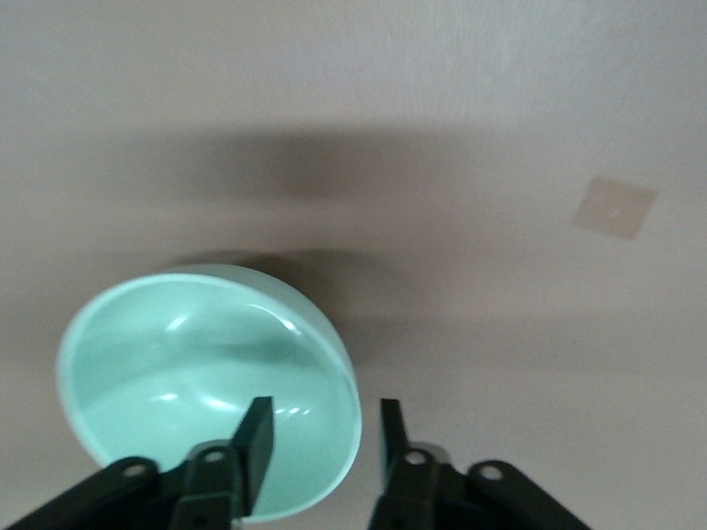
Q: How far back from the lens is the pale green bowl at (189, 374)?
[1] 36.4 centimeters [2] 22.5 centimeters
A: 2
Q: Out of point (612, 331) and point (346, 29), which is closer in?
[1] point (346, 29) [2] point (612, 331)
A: 1
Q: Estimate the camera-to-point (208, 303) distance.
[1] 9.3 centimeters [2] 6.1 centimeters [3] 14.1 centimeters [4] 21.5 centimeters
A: 4
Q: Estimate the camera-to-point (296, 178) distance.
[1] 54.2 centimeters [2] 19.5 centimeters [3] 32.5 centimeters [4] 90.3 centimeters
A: 2
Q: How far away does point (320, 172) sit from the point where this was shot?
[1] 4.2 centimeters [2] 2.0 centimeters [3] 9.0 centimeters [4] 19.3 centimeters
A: 4
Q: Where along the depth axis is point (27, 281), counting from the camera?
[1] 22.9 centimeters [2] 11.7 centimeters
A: 1
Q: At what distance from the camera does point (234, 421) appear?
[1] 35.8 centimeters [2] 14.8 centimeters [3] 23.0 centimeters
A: 3
